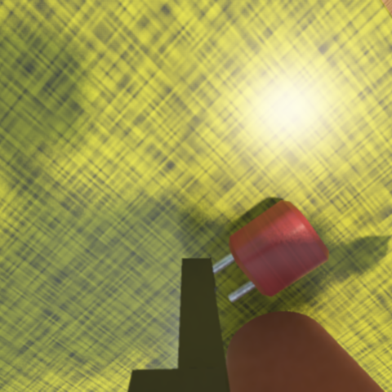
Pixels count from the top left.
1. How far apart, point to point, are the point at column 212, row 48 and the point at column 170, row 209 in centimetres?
7.8
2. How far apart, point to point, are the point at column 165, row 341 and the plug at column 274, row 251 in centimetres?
9.3
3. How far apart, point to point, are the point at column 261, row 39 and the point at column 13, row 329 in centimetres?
20.2
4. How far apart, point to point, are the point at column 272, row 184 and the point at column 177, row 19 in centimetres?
8.7
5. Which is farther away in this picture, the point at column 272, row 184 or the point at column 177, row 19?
point at column 272, row 184
